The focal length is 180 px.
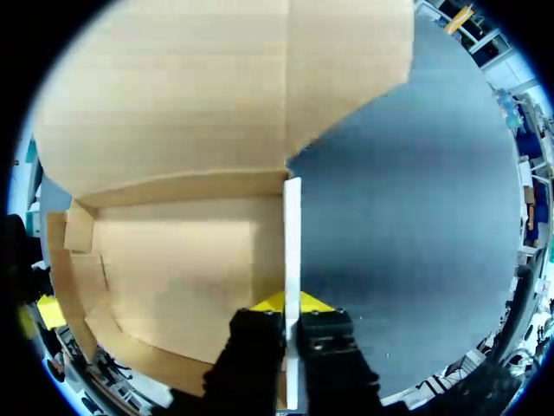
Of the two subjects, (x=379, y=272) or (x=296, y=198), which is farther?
(x=379, y=272)

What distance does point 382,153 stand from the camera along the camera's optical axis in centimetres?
10.8

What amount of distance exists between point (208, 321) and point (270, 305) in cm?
6.6

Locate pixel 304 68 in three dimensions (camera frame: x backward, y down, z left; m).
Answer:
(-0.105, -0.122, -0.012)

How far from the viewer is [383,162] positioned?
0.355ft

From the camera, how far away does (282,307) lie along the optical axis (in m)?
0.080

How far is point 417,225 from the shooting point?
0.362 feet

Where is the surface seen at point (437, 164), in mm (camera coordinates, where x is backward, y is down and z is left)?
(-109, -49, -124)

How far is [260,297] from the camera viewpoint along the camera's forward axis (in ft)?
0.362

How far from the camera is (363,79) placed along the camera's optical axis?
0.346 feet

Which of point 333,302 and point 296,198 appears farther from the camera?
point 333,302

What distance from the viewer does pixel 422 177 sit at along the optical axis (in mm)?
109

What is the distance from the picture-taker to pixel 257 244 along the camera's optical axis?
0.356 ft

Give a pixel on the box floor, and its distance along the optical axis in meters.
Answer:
[174, 269], 0.106 meters

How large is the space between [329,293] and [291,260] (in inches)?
2.13

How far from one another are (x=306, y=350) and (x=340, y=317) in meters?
0.020

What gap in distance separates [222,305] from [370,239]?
0.110m
